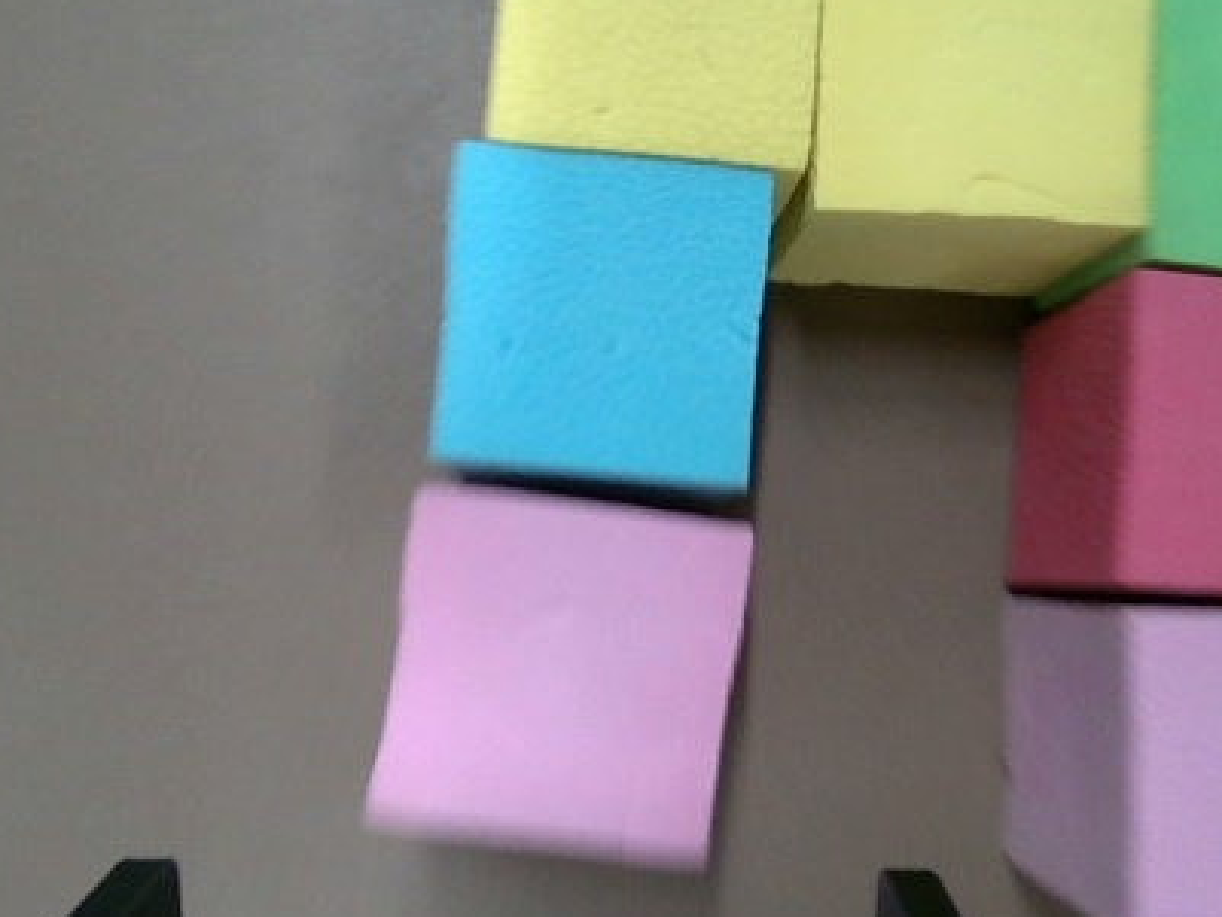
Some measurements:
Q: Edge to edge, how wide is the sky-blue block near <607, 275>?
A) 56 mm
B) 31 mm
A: A)
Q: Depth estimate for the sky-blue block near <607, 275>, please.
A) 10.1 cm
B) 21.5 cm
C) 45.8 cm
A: B)
